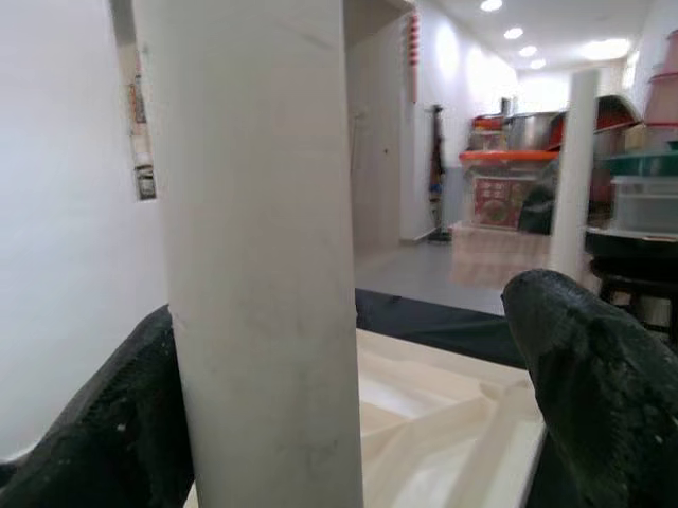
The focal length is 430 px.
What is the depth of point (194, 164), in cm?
6.0
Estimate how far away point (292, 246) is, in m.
0.061
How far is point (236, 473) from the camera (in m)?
0.066
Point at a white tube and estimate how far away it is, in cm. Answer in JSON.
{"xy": [244, 76], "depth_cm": 5.8}
